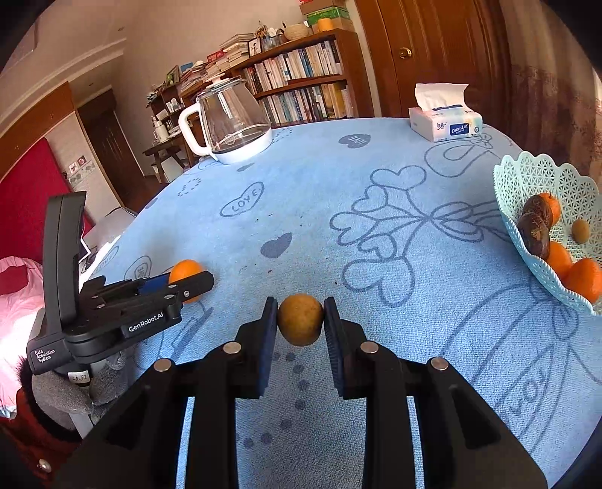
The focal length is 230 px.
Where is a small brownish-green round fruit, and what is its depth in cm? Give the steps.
Pixel: (300, 311)
Opposite edges: (300, 293), (300, 346)
Span in pixels = 346 − 293 = 53 px
Physical span ≈ 2.8 cm
Depth = focal length × physical span / span in pixels = 230 × 2.8 / 53 = 12.2 cm
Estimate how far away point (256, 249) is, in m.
0.250
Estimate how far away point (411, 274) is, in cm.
17.2
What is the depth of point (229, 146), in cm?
45.2
